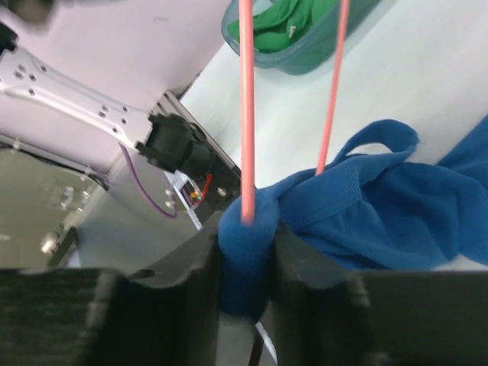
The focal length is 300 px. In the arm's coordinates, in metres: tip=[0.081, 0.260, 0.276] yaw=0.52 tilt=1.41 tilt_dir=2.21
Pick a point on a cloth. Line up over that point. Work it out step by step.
Cloth: pixel (396, 206)
Where the gripper would land: (385, 284)
Offset right in the image ≈ 0.037 m
Offset up in the image ≈ 0.072 m
Image right, in the arm's axes = (cos(yaw), sin(yaw)) = (cos(0.52), sin(0.52)) = (0.868, 0.497)
Image up, in the arm's axes = (-sin(yaw), cos(yaw)) = (-0.497, 0.868)
Move = offset right × image right + offset up × image up = 0.037 × (0.868, 0.497) + 0.072 × (-0.497, 0.868) = (-0.004, 0.081) m
Target = tip + move = (0.081, 0.260) + (-0.004, 0.081) = (0.077, 0.341) m
Distance to move = √((-0.004)² + 0.081²) = 0.081 m
Lined up before the move (within 0.02 m)? 0.081 ≥ 0.02, so no
